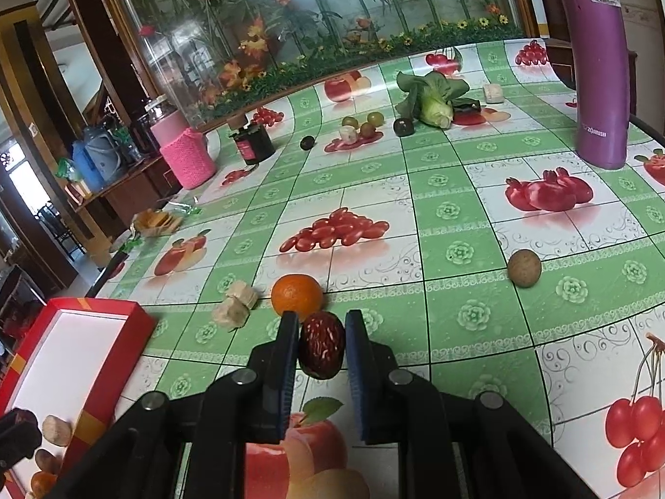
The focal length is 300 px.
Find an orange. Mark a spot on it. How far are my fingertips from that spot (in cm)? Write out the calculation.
Where the fingertips would meet: pixel (321, 327), depth ≈ 12.9 cm
Orange: pixel (297, 296), depth ≈ 18.1 cm
Forward = object depth - fingertip depth = 18.1 - 12.9 = 5.2 cm
Right of the fingertips ≈ -1.4 cm
Down from the fingertips ≈ -0.5 cm
Distance = √(forward² + right² + down²) = √(5.2² + (-1.4)² + (-0.5)²) = 5.4 cm
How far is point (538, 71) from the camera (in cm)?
37.9
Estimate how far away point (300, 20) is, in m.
1.026
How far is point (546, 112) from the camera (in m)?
0.300
